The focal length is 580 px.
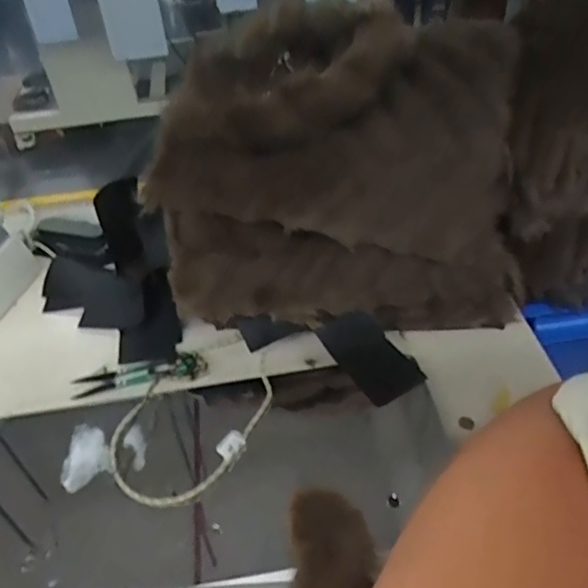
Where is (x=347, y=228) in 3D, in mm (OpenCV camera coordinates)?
(40, -49, 427)

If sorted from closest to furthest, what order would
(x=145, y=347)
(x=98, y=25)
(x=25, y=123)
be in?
(x=145, y=347) → (x=98, y=25) → (x=25, y=123)

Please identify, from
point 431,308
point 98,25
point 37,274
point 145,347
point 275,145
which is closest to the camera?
point 275,145

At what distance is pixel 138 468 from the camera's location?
1.433ft

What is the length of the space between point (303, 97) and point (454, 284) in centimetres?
19.1

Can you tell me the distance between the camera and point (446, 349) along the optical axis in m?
0.496

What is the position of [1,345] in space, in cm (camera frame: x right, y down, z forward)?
(-27.5, 4.9, 54.2)

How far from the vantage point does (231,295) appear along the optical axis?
446mm

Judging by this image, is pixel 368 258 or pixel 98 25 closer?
pixel 368 258

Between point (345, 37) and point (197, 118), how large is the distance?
5.06 inches

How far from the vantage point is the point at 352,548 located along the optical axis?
1.096 ft

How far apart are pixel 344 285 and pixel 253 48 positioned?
215 millimetres

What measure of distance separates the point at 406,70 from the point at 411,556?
1.098 feet

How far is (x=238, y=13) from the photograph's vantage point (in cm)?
233.6

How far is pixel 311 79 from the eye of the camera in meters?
0.397

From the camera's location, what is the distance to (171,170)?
0.434 metres

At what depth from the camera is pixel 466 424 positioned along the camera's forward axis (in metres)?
0.447

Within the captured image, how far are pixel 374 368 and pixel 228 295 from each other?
0.132 m

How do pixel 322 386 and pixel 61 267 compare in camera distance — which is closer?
pixel 322 386

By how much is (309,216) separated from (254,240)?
0.151 ft

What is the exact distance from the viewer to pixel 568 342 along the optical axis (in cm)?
62.4

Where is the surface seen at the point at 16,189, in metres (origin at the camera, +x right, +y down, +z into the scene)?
(-1.218, -0.459, 2.528)
